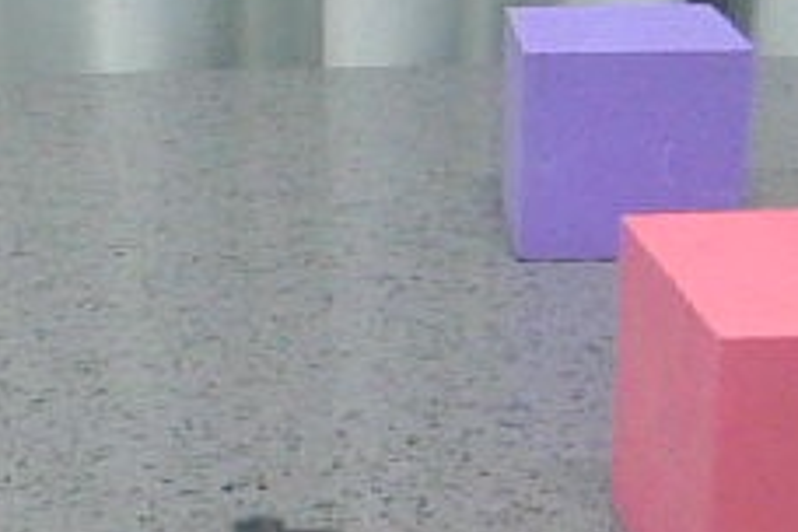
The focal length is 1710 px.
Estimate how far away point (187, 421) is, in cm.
38.5
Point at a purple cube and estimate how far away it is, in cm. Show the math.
Pixel: (628, 92)
Opposite edges: (505, 131), (747, 131)
Apparent size = 747 - 505 = 242 px
Actual size ≈ 6.4 cm
Distance = focal length × actual size / apparent size = 1710 × 6.4 / 242 = 45.2 cm
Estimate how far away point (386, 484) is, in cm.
35.3
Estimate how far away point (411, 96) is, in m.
0.650
